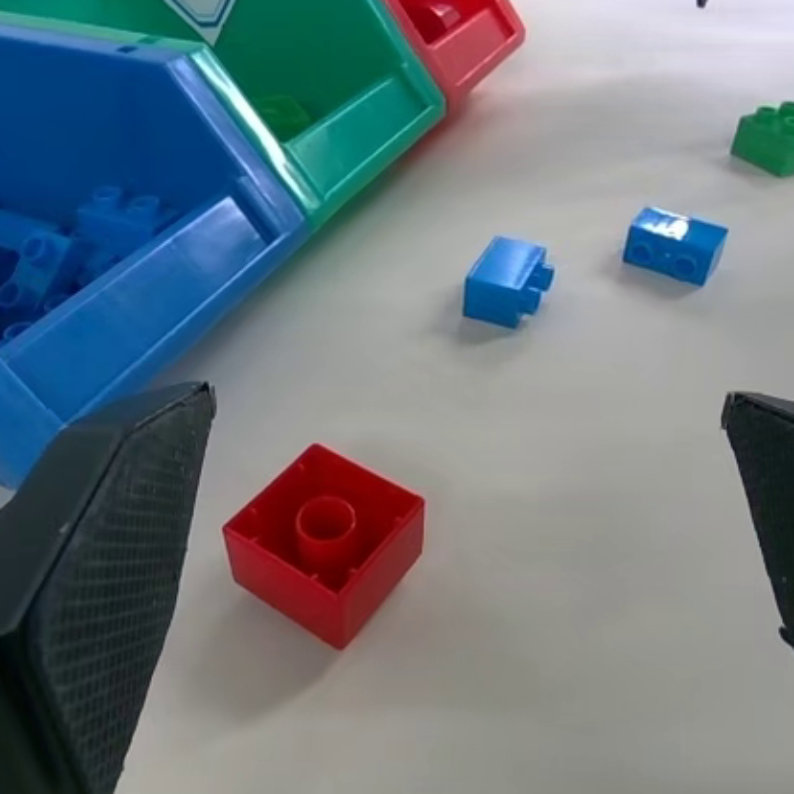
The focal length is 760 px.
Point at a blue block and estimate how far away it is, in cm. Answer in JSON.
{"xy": [507, 284], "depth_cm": 24.8}
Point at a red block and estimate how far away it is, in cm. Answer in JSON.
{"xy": [325, 543], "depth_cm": 15.8}
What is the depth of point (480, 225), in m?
0.308
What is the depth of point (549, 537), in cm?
18.4
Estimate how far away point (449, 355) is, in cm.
24.2
